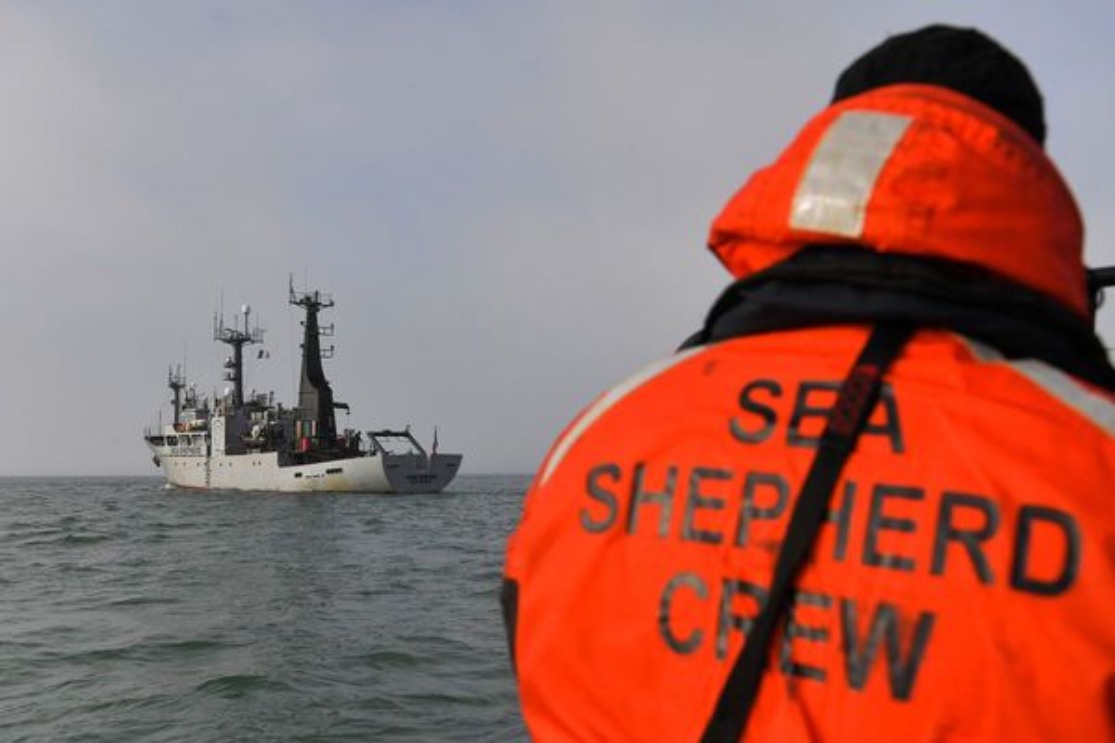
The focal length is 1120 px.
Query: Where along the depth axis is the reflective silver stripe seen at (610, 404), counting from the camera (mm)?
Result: 1054mm
